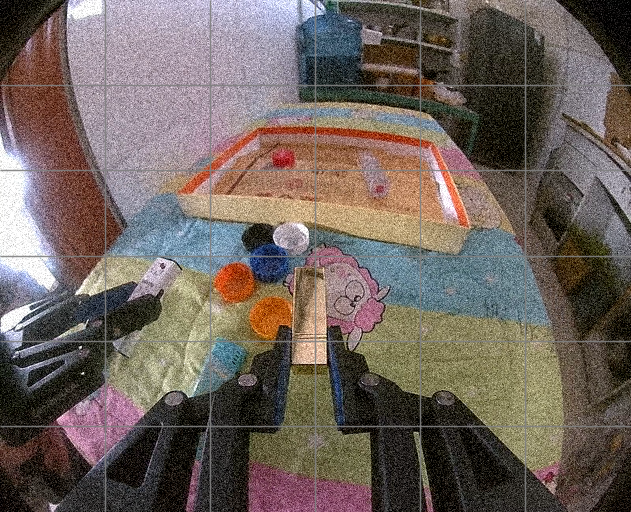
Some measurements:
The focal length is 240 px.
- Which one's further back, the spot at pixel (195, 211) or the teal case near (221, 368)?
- the spot at pixel (195, 211)
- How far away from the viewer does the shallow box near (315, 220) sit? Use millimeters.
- 215 millimetres
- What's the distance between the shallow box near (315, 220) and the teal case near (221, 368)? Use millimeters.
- 145 millimetres
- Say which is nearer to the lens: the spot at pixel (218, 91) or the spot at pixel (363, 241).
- the spot at pixel (363, 241)
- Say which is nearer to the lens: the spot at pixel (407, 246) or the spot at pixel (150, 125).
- the spot at pixel (407, 246)
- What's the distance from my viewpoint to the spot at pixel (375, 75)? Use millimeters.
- 794 millimetres
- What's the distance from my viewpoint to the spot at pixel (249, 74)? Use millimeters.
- 474 millimetres
